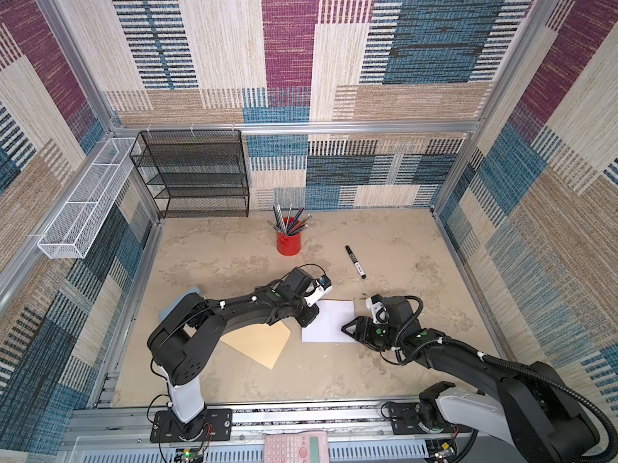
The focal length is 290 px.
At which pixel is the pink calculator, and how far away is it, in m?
(293, 447), 0.707 m
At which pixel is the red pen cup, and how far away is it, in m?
(288, 244), 1.036 m
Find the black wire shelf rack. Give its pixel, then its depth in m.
(187, 173), 1.105 m
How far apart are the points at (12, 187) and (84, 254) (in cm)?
18.7
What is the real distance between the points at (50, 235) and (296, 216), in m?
0.687
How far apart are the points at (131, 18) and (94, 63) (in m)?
0.175
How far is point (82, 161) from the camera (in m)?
0.824
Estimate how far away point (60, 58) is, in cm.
75.0
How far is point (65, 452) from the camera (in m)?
0.727
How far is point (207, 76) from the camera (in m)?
0.839
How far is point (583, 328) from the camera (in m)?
0.657
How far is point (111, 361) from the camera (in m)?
0.905
